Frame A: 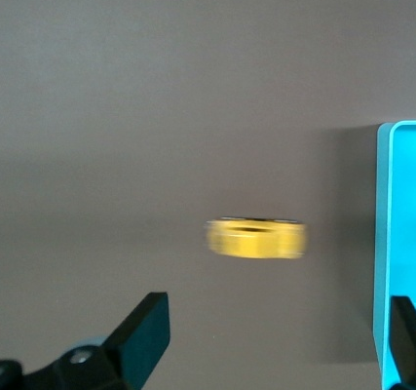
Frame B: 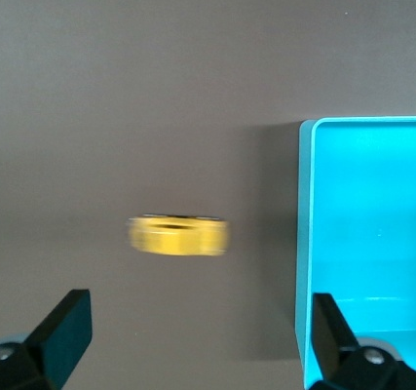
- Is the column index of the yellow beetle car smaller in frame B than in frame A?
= yes
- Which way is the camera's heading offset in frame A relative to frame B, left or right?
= left
